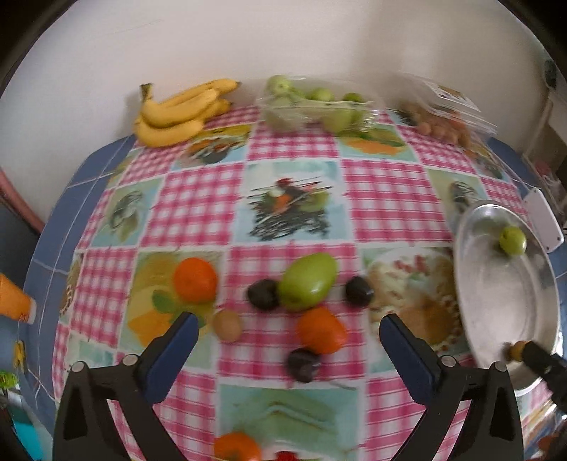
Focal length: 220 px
Work out how much farther the spot at pixel (162,276) lies from the camera than the brown fruit at (227,325) does. No need to be exact. Don't use digits.
=> Five centimetres
Work out how much farther the spot at pixel (128,197) lies from the camera than the spot at pixel (226,396) does. No need to be exact. Don't use digits.
=> Twelve centimetres
Work out how much farther the spot at pixel (218,77) lies from the camera than the spot at pixel (279,406) does. No need to be exact. Don't use digits.
=> Seventeen centimetres
Work out how much farther the spot at pixel (330,65) lies from the camera than the spot at pixel (363,346) does. No need to be exact. Don't use digits.
=> Thirteen centimetres
Work out how far the green mango at (307,281) is from the camera's viewpoint. No need to be exact. Don't use digits.
=> Sixteen centimetres
Please give distance of the brown fruit at (227,325) from the green mango at (307,281). No need to be exact. Don't use digits.
=> Seven centimetres
Please determine how far apart the spot at pixel (218,77) and the spot at pixel (226,396) are. No need to be exact. Don't use digits.
=> Fifty centimetres
